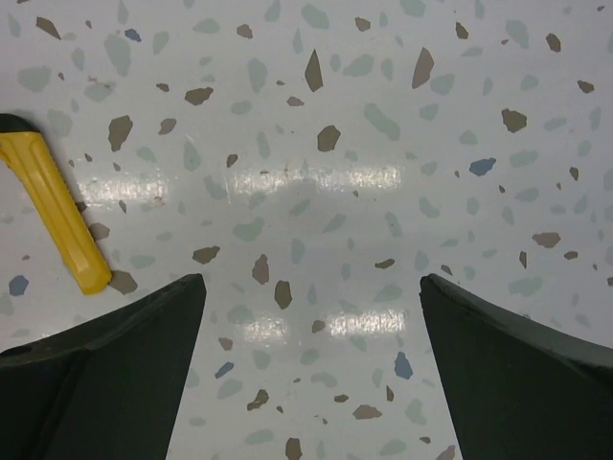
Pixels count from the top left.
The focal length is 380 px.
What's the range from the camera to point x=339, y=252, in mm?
In camera coordinates, point x=339, y=252 has a depth of 266 mm.
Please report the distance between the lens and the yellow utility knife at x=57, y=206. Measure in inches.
The range from the camera to the yellow utility knife at x=57, y=206 is 9.5 in.
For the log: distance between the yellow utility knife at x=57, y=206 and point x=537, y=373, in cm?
Straight-line distance, the yellow utility knife at x=57, y=206 to point x=537, y=373: 27.4 cm.
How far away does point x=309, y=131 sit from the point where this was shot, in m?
Relative to the camera, point x=309, y=131 sits at a depth of 0.257 m.
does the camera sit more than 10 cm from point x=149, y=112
Yes
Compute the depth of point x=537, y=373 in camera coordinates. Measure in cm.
Along the camera's viewing axis, point x=537, y=373 is 7.2 cm out.
